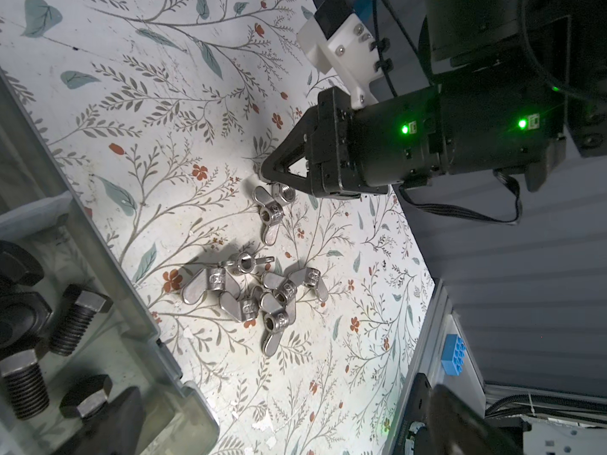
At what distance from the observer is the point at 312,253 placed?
33.2 cm

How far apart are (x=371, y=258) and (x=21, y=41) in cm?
40.2

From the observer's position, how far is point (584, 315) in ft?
1.657

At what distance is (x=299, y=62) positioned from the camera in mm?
393

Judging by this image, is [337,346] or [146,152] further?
[337,346]

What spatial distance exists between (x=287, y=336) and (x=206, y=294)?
9.6cm

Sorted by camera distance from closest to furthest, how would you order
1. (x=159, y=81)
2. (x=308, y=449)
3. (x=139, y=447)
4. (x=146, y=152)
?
(x=139, y=447), (x=146, y=152), (x=159, y=81), (x=308, y=449)

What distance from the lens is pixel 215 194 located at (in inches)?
9.95

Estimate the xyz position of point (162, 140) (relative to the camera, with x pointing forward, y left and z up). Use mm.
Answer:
(226, 114, 65)

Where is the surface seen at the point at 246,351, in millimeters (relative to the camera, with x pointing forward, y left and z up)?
(242, 50, -100)

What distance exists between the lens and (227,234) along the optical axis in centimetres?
25.2

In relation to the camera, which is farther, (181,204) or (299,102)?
(299,102)

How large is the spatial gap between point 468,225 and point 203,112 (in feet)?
1.568

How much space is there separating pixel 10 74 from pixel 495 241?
2.065ft

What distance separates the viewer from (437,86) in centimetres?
18.8

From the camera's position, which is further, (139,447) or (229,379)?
(229,379)

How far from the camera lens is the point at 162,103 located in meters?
0.233

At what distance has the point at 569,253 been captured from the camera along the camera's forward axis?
1.554 ft

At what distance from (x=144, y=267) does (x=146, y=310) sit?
61mm

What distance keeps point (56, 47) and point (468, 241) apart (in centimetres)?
60.2

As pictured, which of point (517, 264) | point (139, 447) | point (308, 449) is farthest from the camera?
point (517, 264)

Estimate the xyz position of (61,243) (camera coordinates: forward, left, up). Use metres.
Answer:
(0.163, 0.146, -0.009)

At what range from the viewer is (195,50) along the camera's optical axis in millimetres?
269
